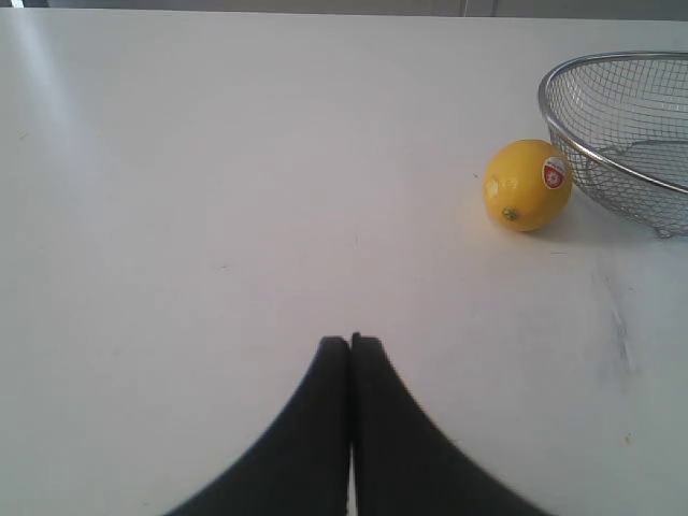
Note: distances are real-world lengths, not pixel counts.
the spot at pixel (669, 206) distance from the spot at pixel (403, 420):
308 millimeters
the spot at pixel (403, 420) camera range:
82 millimeters
lens-to-spot at pixel (53, 458) distance:
231 millimeters
distance camera to the spot at pixel (669, 206):
322 millimeters
the spot at pixel (268, 138) camera depth:
441 millimeters
